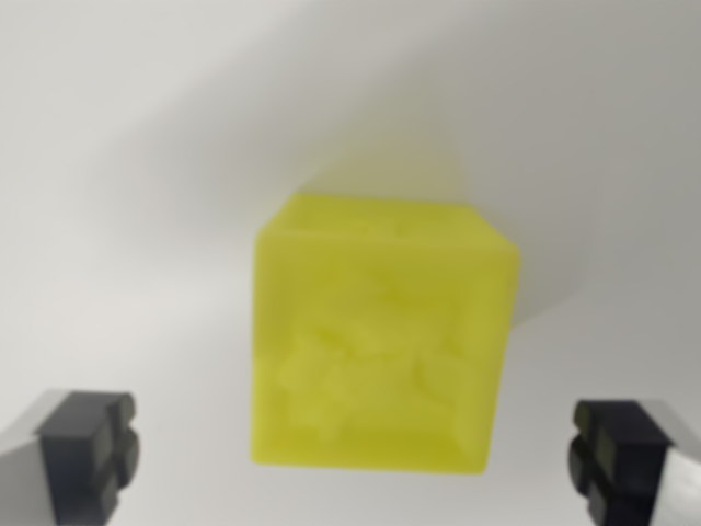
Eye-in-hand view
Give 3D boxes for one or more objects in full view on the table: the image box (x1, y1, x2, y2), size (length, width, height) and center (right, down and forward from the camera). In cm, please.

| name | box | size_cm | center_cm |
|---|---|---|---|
| yellow cube block | [252, 194, 518, 473] | [5.2, 5.1, 5.5] | [0.6, 1.3, 13.9] |

